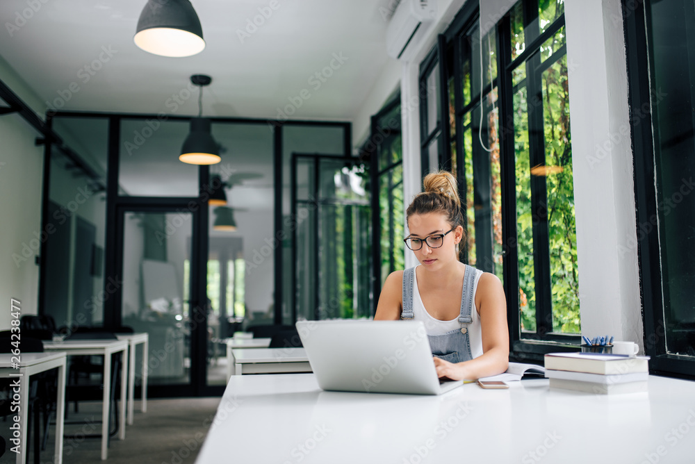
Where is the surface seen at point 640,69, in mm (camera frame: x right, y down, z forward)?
(910, -506, 1710)

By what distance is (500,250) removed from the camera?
283cm

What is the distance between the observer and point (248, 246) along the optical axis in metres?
6.26

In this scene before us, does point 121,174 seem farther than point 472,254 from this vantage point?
Yes

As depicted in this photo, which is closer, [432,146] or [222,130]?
[432,146]

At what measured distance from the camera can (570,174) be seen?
2.11 metres

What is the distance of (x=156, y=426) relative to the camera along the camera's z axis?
453 centimetres

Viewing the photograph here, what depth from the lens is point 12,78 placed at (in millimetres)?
5109

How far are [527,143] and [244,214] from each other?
4.28 metres

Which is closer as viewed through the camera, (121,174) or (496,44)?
(496,44)

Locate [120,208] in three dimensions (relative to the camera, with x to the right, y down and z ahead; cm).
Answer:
(-251, -27, 610)

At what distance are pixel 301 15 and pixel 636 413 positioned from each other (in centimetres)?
377

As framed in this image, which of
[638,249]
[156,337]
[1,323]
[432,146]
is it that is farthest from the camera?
[156,337]

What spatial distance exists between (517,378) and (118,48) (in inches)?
175

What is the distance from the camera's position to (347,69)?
5.13 meters

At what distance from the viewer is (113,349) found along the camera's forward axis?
364 cm

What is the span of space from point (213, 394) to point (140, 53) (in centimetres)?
354

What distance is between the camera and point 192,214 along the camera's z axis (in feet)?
20.4

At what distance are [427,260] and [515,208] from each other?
3.51 feet

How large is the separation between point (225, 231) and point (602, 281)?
503 cm

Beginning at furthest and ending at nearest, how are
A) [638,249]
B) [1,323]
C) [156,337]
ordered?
[156,337], [1,323], [638,249]

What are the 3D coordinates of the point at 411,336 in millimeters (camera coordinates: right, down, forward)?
(120, 198, 1041)

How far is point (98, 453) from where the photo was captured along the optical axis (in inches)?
144
